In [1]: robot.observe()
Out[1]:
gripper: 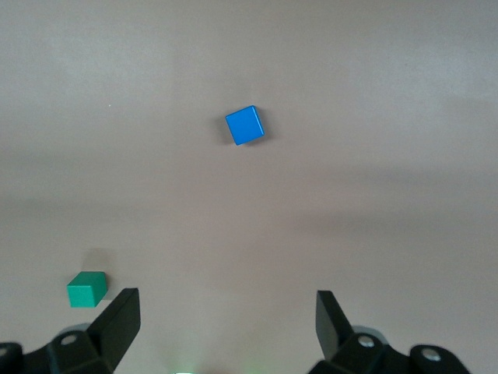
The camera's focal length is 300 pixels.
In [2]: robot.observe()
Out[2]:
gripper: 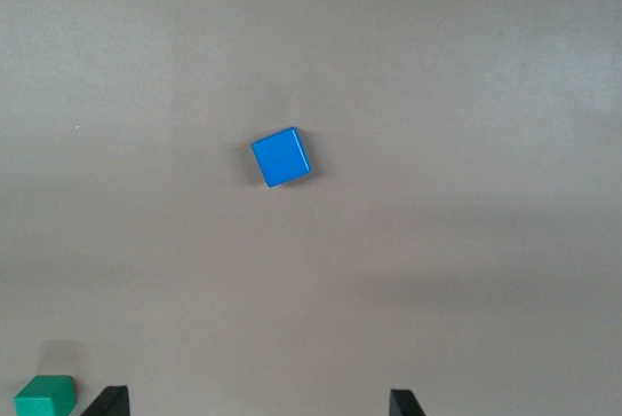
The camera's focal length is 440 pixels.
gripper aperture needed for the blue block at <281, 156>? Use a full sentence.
Width-wise, the blue block at <281, 156> comes in at 5.3 cm.
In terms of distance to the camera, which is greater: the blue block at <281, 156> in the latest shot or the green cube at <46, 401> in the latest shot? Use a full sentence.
Between the blue block at <281, 156> in the latest shot and the green cube at <46, 401> in the latest shot, the more distant from the lens is the green cube.
